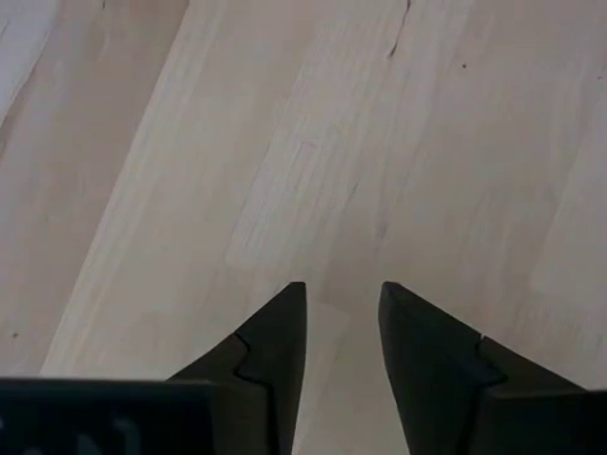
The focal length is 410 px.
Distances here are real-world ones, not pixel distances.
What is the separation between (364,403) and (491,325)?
4.8cm

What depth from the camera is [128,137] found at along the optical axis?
145 millimetres

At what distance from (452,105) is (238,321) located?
102 mm

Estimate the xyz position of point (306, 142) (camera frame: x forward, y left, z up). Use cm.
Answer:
(14.0, -0.1, 2.9)

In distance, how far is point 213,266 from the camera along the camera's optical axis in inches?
5.49

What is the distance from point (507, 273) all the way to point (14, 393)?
132 millimetres

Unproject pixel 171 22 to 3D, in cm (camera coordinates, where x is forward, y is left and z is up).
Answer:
(14.7, 4.8, 7.5)

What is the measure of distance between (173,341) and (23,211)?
74 millimetres

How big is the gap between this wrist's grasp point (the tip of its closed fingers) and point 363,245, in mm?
32

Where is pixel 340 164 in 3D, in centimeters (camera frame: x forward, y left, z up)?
(13.9, -1.2, 2.1)

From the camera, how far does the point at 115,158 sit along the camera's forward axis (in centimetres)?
14.5

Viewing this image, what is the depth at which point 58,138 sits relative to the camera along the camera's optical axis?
0.148 meters

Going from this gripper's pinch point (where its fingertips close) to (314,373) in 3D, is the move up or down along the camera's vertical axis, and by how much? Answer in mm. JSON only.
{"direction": "down", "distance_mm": 28}

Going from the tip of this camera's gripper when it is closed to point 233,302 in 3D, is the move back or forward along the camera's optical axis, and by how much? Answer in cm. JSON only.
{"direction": "forward", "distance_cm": 2.8}

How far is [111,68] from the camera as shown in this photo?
0.148 m

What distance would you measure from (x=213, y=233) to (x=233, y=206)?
0.038ft

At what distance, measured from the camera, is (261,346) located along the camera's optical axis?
0.225ft

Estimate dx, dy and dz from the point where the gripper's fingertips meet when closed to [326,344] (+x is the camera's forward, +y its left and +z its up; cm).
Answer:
(2.5, 0.0, -1.8)

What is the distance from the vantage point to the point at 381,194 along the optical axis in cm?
13.7

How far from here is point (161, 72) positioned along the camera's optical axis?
14.6 cm

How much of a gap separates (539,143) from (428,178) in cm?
3.7

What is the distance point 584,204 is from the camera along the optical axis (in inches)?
5.17
